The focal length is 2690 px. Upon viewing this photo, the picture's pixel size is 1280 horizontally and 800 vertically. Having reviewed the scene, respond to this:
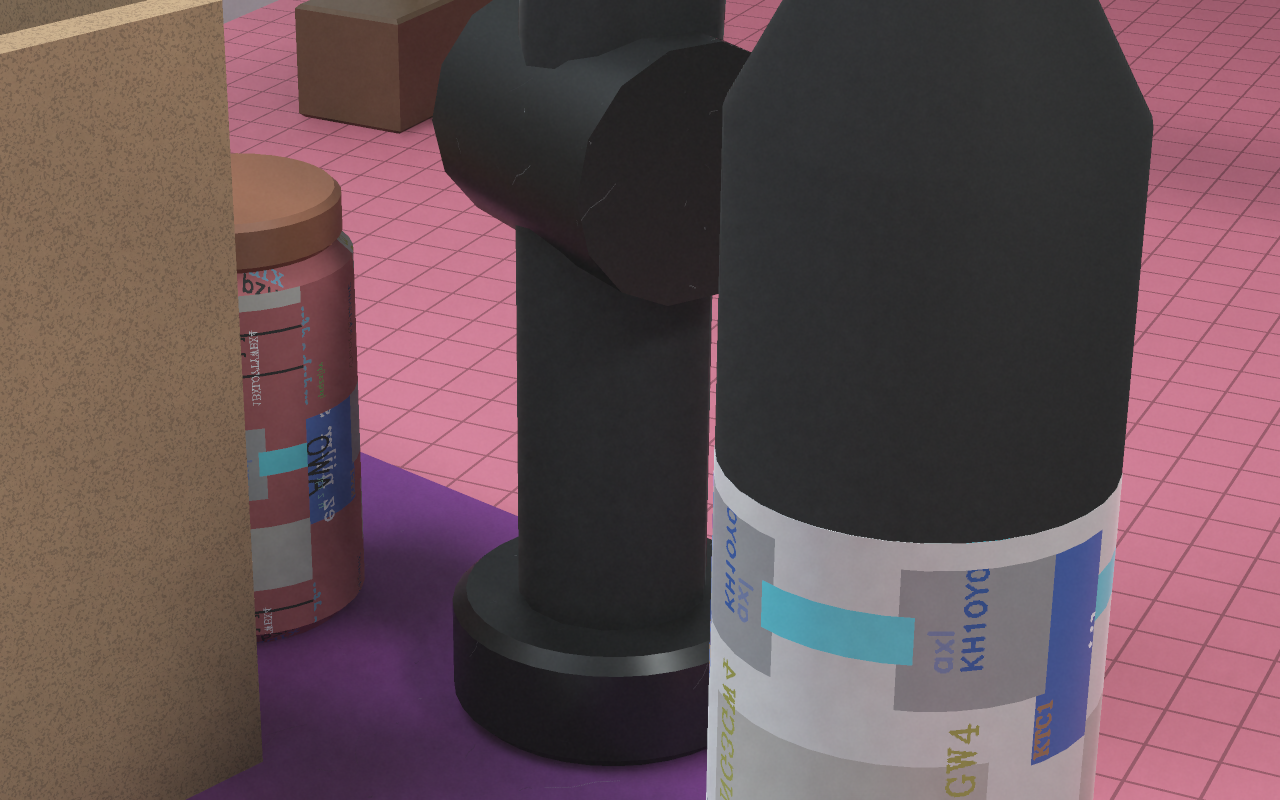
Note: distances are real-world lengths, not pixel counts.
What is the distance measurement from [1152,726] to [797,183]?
1.031 ft

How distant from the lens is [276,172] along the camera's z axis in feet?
2.652

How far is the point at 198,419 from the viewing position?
2.310 ft

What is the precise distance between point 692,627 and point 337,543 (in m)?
0.124

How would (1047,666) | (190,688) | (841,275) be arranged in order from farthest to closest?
(190,688)
(1047,666)
(841,275)

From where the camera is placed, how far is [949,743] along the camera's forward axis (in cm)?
56.3

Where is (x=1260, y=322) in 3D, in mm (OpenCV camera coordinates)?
(247, -31, 1073)

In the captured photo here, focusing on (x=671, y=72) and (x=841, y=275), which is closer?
(x=841, y=275)

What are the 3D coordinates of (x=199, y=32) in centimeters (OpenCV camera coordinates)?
(-10.9, -9.1, 66.8)

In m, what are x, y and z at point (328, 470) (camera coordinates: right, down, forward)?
(-0.094, 0.021, 0.808)

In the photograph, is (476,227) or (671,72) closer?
(671,72)

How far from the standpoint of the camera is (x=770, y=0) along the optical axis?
151.0cm

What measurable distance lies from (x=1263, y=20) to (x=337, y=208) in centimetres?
82.9

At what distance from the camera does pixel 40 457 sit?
2.192 feet

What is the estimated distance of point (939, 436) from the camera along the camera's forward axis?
0.535 m

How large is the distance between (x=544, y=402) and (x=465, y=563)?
146 mm

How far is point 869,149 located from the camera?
517 mm

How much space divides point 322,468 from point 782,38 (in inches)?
12.21

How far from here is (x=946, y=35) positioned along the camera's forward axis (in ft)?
1.690

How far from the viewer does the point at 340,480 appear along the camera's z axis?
2.671 feet

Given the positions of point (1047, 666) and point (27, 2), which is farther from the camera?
point (27, 2)

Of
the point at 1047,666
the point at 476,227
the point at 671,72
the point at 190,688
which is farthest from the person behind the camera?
the point at 476,227

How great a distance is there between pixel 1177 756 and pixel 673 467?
168 millimetres
